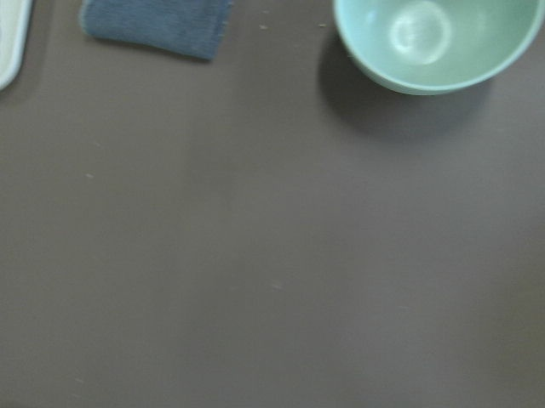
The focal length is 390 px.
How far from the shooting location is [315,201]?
31.2 cm

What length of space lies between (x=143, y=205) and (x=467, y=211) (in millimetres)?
257

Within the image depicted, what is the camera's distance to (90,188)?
1.101 feet

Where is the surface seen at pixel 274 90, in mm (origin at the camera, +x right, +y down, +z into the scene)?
(1, -92, 321)

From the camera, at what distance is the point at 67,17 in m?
0.35

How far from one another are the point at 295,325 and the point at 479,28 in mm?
264

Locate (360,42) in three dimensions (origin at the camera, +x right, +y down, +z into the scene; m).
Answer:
(0.065, -0.120, 0.295)

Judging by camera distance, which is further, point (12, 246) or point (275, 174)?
point (12, 246)

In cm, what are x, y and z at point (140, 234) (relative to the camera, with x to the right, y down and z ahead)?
(-11.0, 2.6, 32.8)

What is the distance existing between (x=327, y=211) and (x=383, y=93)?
0.10 metres

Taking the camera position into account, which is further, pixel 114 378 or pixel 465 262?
pixel 114 378

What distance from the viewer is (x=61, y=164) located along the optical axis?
34.0 cm

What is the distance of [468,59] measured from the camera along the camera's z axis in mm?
285

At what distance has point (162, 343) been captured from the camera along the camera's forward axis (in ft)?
1.05

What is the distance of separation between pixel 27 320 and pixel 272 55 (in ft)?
1.00

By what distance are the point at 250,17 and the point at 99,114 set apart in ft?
0.50

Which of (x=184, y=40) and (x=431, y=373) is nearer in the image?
(x=431, y=373)

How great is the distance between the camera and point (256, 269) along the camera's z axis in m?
0.31

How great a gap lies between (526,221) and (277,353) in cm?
21.3

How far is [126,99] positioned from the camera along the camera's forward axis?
0.34 m

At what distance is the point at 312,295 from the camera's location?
307mm
